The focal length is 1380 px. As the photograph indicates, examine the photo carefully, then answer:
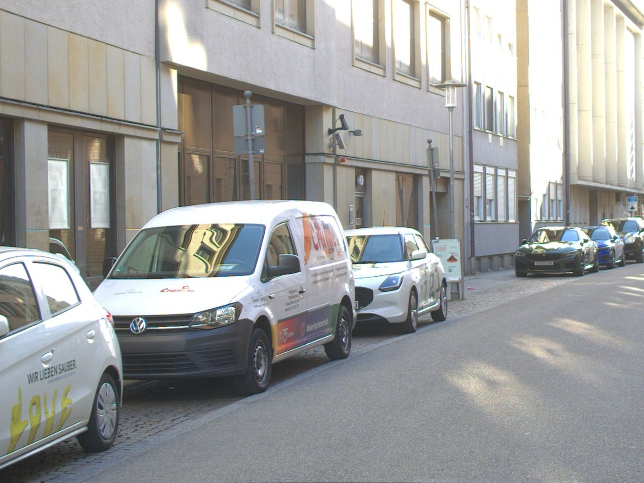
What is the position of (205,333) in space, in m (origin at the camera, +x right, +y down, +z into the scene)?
(-1.02, 0.80, 12.08)

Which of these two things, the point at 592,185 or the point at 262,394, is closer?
the point at 262,394

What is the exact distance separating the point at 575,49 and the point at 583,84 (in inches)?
61.7

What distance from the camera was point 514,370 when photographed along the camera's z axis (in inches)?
543

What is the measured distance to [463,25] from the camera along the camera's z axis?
123 feet

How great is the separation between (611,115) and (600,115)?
3582 mm

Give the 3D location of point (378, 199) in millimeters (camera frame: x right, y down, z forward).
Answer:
(1267, -919, 30572)

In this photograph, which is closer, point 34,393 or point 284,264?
point 34,393

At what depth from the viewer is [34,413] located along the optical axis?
8.23 m

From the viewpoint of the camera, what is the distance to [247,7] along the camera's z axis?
22.5 m

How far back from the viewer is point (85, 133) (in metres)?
17.5

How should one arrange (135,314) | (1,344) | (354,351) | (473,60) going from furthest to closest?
1. (473,60)
2. (354,351)
3. (135,314)
4. (1,344)

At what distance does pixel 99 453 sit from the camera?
31.5 feet

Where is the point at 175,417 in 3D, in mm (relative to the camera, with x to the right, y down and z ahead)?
(-1225, 1460, 11528)

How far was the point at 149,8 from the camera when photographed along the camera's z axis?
1923cm

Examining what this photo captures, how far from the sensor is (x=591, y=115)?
58122 mm

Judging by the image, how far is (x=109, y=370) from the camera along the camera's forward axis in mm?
9456

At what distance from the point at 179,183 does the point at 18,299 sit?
37.9 ft

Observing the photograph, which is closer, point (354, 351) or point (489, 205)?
point (354, 351)

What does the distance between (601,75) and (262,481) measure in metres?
51.7

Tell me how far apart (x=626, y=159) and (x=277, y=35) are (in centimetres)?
4353

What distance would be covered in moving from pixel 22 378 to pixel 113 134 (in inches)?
413

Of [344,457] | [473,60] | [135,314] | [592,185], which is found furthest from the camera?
[592,185]
